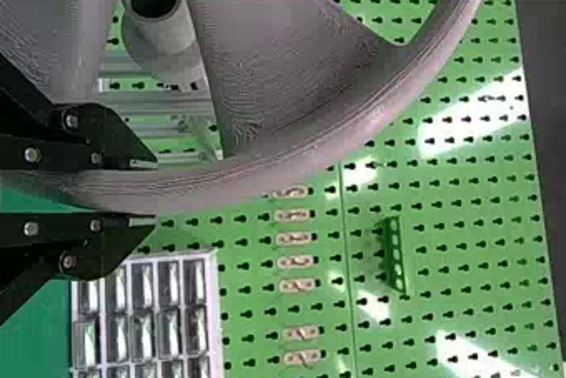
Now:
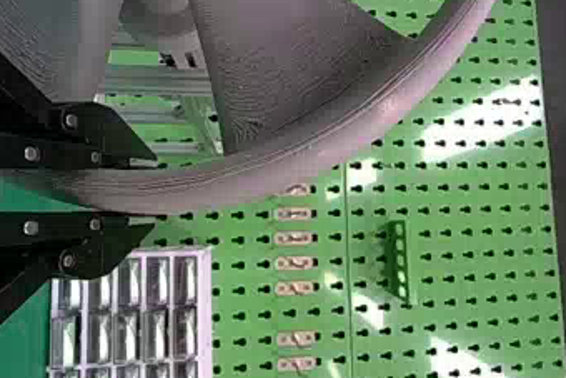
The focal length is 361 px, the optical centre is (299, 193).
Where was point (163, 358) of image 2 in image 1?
[178, 355]
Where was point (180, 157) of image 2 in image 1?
[183, 165]
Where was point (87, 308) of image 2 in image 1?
[104, 312]
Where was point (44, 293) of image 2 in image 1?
[64, 299]
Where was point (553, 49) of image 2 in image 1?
[535, 48]
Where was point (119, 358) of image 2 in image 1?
[136, 357]
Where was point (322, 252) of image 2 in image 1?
[322, 250]
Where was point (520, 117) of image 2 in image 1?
[505, 112]
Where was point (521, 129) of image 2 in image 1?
[507, 123]
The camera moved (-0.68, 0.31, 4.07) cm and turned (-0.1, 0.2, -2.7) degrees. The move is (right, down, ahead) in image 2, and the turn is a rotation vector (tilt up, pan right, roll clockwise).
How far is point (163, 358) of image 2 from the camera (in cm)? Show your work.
Match in image 1: (178, 355)
Lens distortion: small
With the camera's turn undone = (178, 355) rotated by (0.1, -0.2, 2.7) degrees = (169, 349)
Disparity in y = 349 - 358 = -9 px, too small to triangulate
Depth: about 53.4 cm
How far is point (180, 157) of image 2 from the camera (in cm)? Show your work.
Match in image 1: (183, 165)
Lens distortion: small
With the camera's turn undone = (183, 165) rotated by (0.1, -0.2, 2.7) degrees = (183, 159)
Disparity in x = 183 - 180 = 3 px, too small to triangulate
Depth: about 71.4 cm
